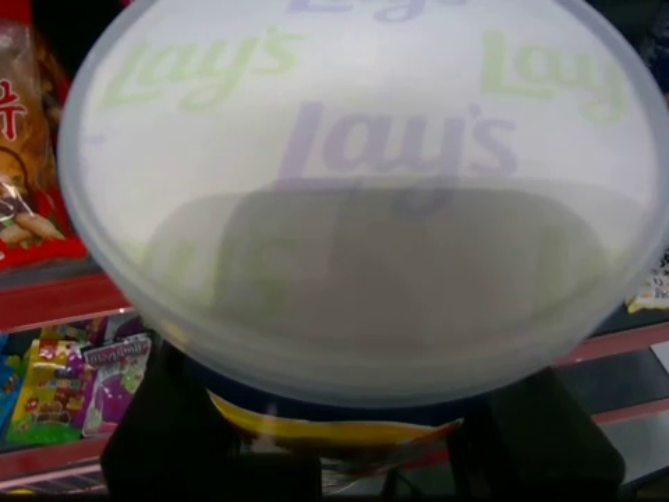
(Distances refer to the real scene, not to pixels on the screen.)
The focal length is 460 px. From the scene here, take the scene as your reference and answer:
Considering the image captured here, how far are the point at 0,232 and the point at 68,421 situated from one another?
44.6 centimetres

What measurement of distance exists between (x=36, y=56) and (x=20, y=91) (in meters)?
0.07

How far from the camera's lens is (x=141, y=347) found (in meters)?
0.71

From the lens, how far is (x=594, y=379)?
1159 mm

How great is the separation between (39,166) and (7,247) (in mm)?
72

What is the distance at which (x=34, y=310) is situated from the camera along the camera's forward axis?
1.129 ft

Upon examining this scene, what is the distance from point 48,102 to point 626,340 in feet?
3.03

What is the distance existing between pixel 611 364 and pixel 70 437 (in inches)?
47.40

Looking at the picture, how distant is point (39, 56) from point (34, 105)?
0.09 meters

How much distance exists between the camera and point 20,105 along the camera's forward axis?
1.167 feet

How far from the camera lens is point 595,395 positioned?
3.743ft

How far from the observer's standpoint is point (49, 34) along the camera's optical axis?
468 mm

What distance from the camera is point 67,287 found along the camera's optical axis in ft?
1.12

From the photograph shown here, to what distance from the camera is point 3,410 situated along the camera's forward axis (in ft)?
2.18

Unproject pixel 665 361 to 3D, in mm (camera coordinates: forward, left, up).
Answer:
(1230, -848, -286)

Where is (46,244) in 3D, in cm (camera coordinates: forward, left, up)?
(34.4, 22.9, 0.5)

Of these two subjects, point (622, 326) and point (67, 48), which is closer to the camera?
point (67, 48)

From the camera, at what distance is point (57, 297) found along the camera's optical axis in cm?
34.4

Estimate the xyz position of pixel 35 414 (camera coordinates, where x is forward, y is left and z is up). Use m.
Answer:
(0.657, 0.458, -0.251)
